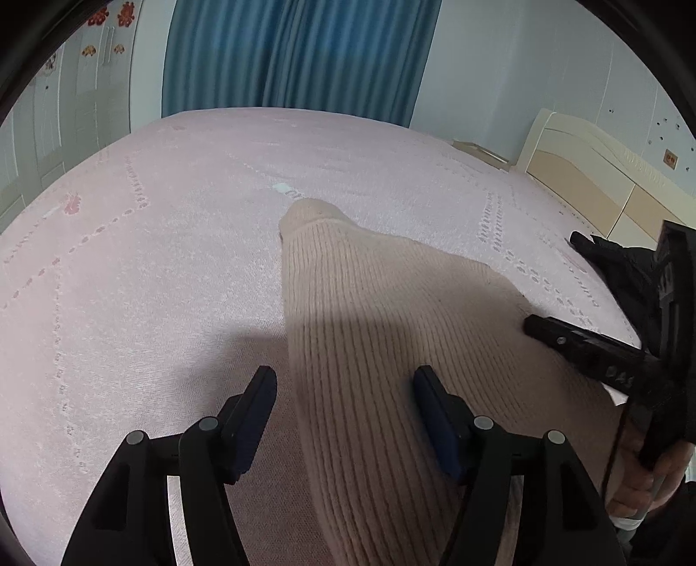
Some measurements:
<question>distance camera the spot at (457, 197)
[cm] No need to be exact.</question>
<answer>48 cm.</answer>
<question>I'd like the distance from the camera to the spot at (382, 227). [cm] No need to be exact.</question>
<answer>Close to 30 cm.</answer>
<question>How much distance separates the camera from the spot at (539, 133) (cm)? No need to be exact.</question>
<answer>Somewhere near 114 cm.</answer>
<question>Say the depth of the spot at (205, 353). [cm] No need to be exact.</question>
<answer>The camera is 15 cm from the spot at (205, 353).</answer>
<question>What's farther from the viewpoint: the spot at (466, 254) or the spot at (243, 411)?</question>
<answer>The spot at (466, 254), I'd say.</answer>
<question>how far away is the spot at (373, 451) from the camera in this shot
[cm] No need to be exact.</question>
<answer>Close to 8 cm.</answer>
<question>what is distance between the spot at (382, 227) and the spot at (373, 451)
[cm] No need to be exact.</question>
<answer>Estimated: 26 cm.</answer>
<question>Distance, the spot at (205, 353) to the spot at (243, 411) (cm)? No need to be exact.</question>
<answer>Just about 9 cm.</answer>
